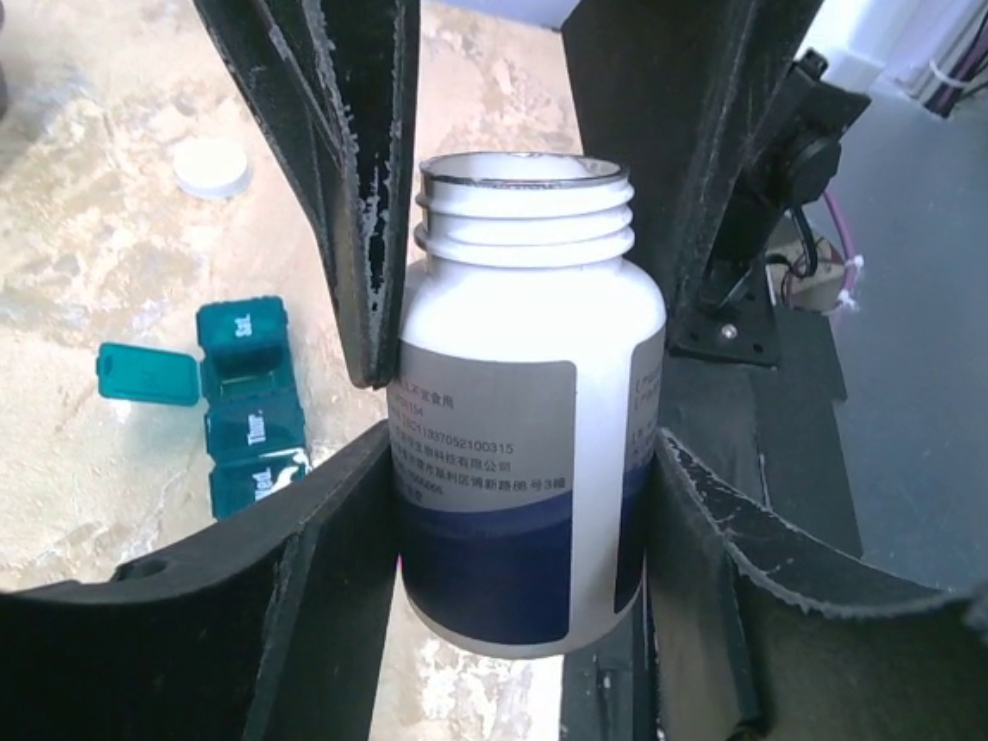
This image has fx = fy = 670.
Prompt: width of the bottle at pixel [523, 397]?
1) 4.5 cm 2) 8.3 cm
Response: 1)

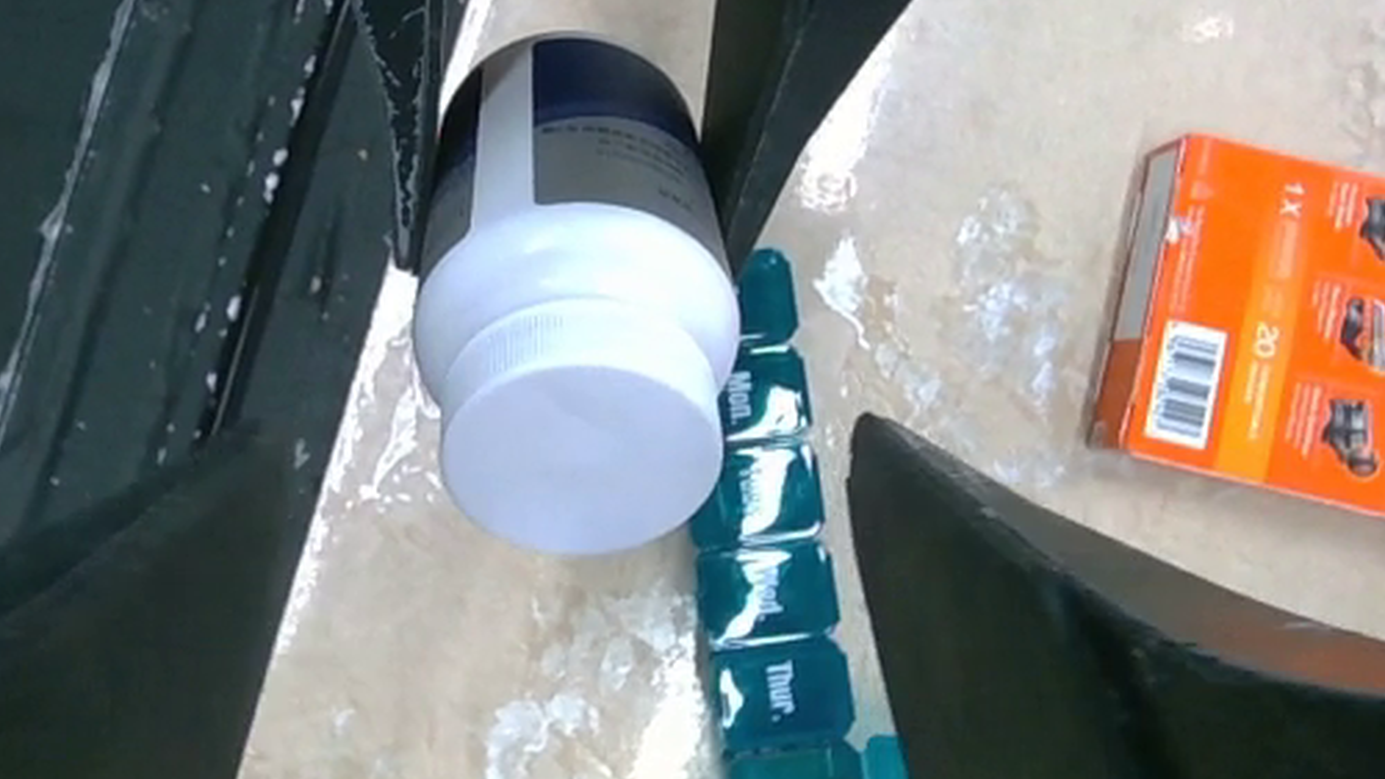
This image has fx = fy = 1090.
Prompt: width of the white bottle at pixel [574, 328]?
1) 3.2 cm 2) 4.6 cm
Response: 2)

